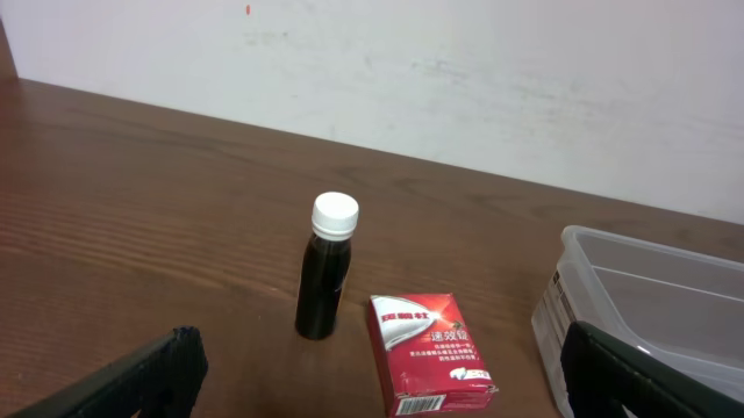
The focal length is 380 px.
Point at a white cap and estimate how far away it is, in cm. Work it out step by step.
Pixel: (337, 207)
Edges: (331, 239), (338, 193)
Apparent size = sqrt((338 - 331)^2 + (239 - 193)^2) = 47 px
True size ≈ 3.0 cm
Depth = focal length * true size / apparent size = 380 * 3.0 / 47 = 24.3 cm
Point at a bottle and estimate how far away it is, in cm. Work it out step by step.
Pixel: (327, 260)
Edges: (304, 262), (346, 270)
Apparent size = sqrt((346 - 304)^2 + (270 - 262)^2) = 43 px
True size ≈ 2.9 cm
Depth = focal length * true size / apparent size = 380 * 2.9 / 43 = 25.6 cm
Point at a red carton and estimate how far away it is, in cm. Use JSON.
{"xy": [435, 377], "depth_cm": 24.4}
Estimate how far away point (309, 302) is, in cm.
27.3
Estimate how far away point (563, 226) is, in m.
0.521
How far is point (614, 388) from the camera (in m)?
0.075
